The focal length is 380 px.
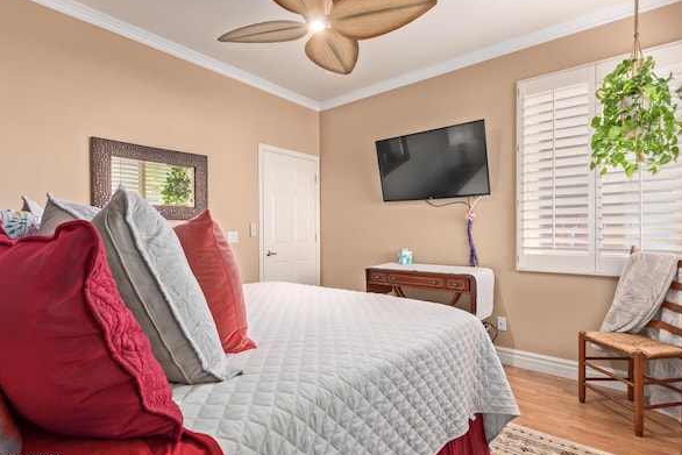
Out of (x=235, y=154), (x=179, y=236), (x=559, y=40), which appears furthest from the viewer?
(x=235, y=154)

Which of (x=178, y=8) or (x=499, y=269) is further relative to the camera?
(x=499, y=269)

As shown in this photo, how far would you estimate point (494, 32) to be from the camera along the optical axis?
310 centimetres

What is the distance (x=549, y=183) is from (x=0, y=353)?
3339 millimetres

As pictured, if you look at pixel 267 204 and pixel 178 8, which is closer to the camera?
pixel 178 8

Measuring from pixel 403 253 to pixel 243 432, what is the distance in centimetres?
303

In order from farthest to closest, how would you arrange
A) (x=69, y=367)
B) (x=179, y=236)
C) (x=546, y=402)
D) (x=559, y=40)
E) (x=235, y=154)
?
(x=235, y=154)
(x=559, y=40)
(x=546, y=402)
(x=179, y=236)
(x=69, y=367)

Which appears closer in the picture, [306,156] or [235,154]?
[235,154]

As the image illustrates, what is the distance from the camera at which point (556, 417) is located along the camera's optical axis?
235 cm

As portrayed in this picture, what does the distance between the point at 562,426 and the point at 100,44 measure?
404cm

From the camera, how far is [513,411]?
1.63 metres

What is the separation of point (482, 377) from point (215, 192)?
9.19ft

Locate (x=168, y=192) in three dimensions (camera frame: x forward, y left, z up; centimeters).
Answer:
(320, 147, 30)

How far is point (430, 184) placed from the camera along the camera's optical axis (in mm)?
3650

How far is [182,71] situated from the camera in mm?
3319

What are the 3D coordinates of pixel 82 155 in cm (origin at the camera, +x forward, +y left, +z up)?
(271, 187, 52)

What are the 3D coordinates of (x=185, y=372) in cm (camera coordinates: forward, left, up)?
(94, 39, -37)

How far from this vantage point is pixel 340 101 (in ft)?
14.7

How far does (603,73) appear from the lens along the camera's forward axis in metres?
2.84

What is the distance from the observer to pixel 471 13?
283 centimetres

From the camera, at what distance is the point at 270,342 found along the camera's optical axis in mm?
1330

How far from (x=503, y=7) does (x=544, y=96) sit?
77 centimetres

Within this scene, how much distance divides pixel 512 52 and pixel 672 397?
277cm
